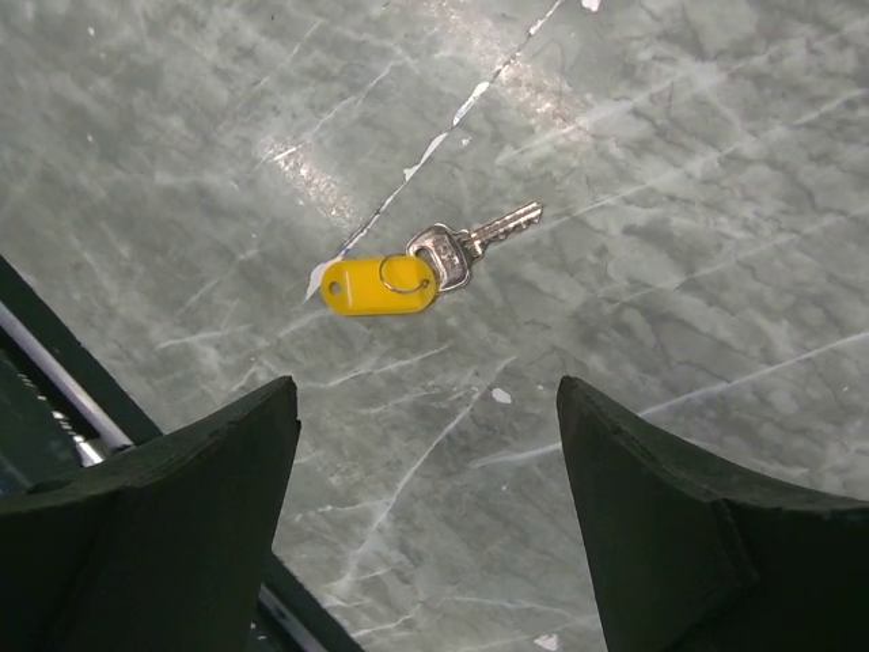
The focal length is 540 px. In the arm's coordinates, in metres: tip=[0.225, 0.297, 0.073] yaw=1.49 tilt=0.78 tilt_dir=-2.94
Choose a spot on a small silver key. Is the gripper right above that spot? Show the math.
Small silver key: pixel (451, 250)
Spot straight below the gripper: (475, 350)
Offset right in the image ~ -0.009 m
Offset up in the image ~ 0.038 m
Image right, in the arm's axes = (cos(yaw), sin(yaw)) = (cos(1.49), sin(1.49)) = (0.081, 0.997)
Image up, in the arm's axes = (-sin(yaw), cos(yaw)) = (-0.997, 0.081)
Move = offset right * image right + offset up * image up = -0.009 * (0.081, 0.997) + 0.038 * (-0.997, 0.081) = (-0.039, -0.006) m
Target = tip + move = (0.225, 0.297) + (-0.039, -0.006) = (0.186, 0.291) m
Distance to move = sqrt((-0.039)**2 + (-0.006)**2) = 0.039 m
Lined up (within 0.02 m)? 0.039 >= 0.02, so no
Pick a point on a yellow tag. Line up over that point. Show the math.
Yellow tag: pixel (397, 284)
Spot straight below the gripper: (475, 350)
Offset right in the image ~ -0.029 m
Offset up in the image ~ 0.026 m
Image right, in the arm's axes = (cos(yaw), sin(yaw)) = (cos(1.49), sin(1.49)) = (0.081, 0.997)
Image up, in the arm's axes = (-sin(yaw), cos(yaw)) = (-0.997, 0.081)
Move = offset right * image right + offset up * image up = -0.029 * (0.081, 0.997) + 0.026 * (-0.997, 0.081) = (-0.028, -0.027) m
Target = tip + move = (0.225, 0.297) + (-0.028, -0.027) = (0.197, 0.270) m
Distance to move = sqrt((-0.028)**2 + (-0.027)**2) = 0.039 m
Lined up before moving (within 0.02 m)? 0.039 >= 0.02, so no
